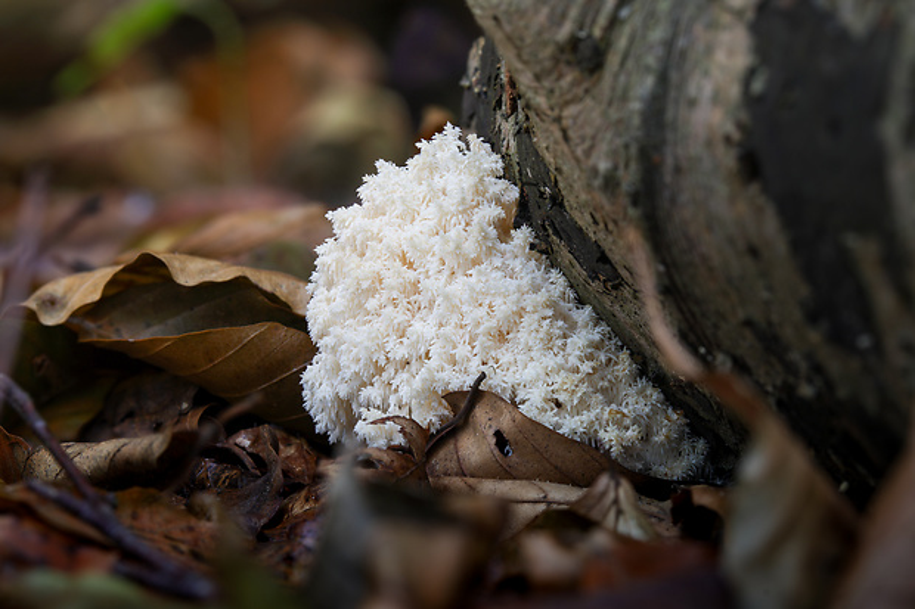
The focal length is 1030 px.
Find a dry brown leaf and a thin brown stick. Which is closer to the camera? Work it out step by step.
Dry brown leaf: pixel (195, 325), depth ~ 33.5 cm
Thin brown stick: pixel (132, 547), depth ~ 21.3 cm
Compare the depths: 21.3 < 33.5
Answer: thin brown stick
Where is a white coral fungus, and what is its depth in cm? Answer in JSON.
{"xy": [468, 317], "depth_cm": 27.9}
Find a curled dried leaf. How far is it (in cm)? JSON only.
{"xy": [511, 447], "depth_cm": 26.9}
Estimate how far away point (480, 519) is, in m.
0.184
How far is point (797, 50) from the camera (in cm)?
20.1
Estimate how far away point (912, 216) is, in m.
0.192
